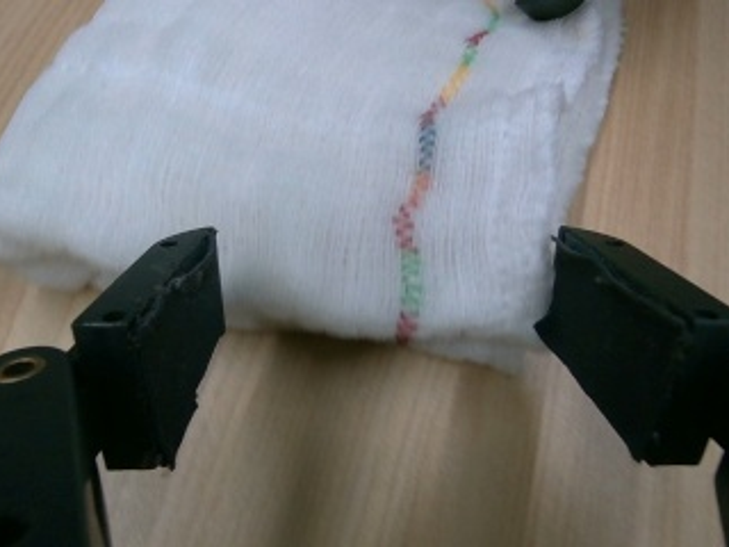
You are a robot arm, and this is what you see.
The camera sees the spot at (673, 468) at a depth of 4.2 inches.
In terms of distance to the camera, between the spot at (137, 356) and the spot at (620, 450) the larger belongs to the spot at (620, 450).
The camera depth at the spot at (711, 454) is 4.1 inches.
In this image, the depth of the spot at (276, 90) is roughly 5.0 inches.
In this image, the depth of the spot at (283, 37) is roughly 5.4 inches.
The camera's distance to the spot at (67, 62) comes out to 5.3 inches.
